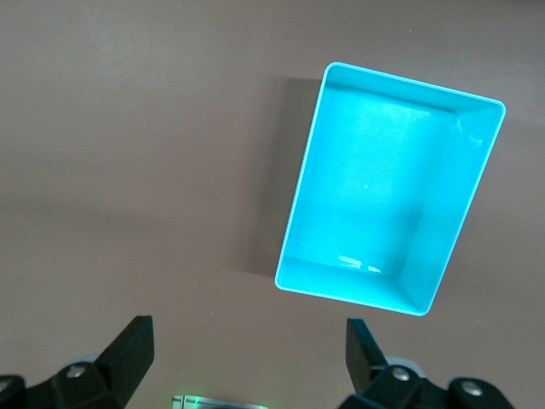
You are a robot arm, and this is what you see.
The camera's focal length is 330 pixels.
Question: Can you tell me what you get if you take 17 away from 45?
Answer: Taking 17 away from 45 leaves 28.

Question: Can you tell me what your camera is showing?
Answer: An empty turquoise plastic bin sits on a plain grey-brown surface, with two black gripper fingers at the bottom edge.

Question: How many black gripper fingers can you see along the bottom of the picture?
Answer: Two

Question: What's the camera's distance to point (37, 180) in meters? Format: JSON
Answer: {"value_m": 0.552}

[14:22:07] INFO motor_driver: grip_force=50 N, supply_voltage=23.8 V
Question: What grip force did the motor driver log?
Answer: The logged grip force was 50 N.

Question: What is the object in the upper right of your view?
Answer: An empty turquoise bin

